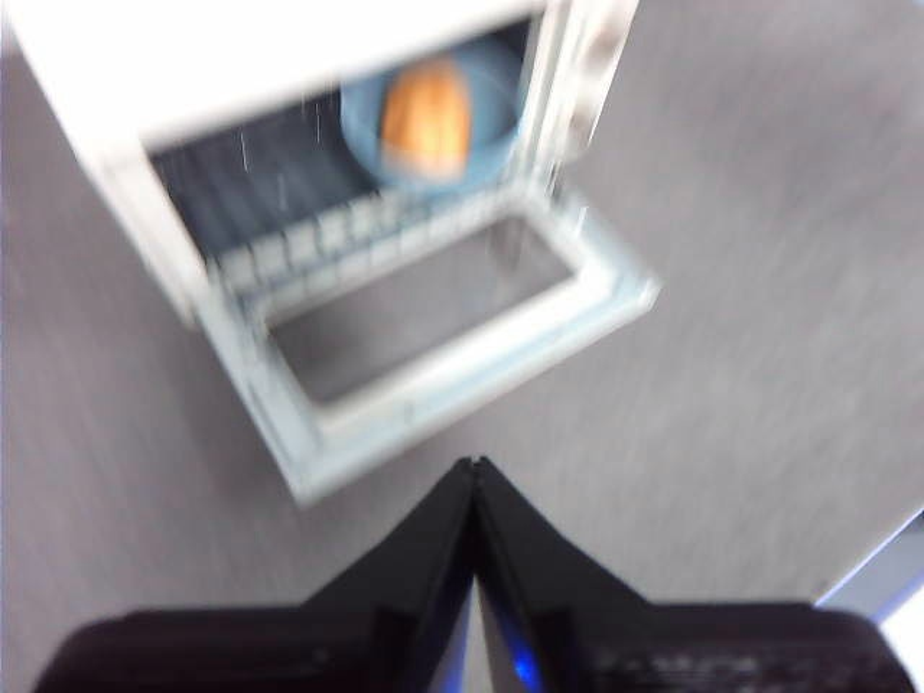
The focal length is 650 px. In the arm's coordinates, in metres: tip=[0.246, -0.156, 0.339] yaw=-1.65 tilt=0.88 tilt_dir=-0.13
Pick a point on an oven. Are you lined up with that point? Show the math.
Oven: at (290, 85)
Going straight down, the gripper lands at: (440, 659)
Offset right in the picture ~ -0.086 m
Offset up in the picture ~ 0.246 m
Picture right, in the arm's axes = (cos(yaw), sin(yaw)) = (cos(-1.65), sin(-1.65)) = (-0.079, -0.997)
Picture up, in the arm's axes = (-sin(yaw), cos(yaw)) = (0.997, -0.079)
Move = offset right * picture right + offset up * picture up = -0.086 * (-0.079, -0.997) + 0.246 * (0.997, -0.079) = (0.252, 0.066) m
Goal = tip + move = (0.246, -0.156) + (0.252, 0.066) = (0.498, -0.090) m
Distance to move = sqrt(0.252**2 + 0.066**2) = 0.260 m
Lined up (within 0.02 m)? 0.260 >= 0.02, so no
